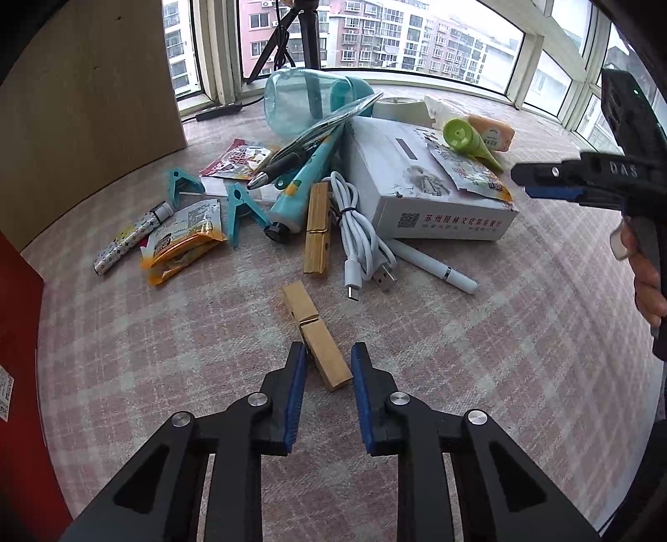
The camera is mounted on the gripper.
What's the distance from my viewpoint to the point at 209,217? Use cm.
16.1 centimeters.
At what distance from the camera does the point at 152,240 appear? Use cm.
15.5 centimeters.
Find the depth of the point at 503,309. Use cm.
14.5 centimeters.
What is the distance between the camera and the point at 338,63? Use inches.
14.0 inches.
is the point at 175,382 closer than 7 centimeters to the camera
No.
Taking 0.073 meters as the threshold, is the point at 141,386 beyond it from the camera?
Yes.
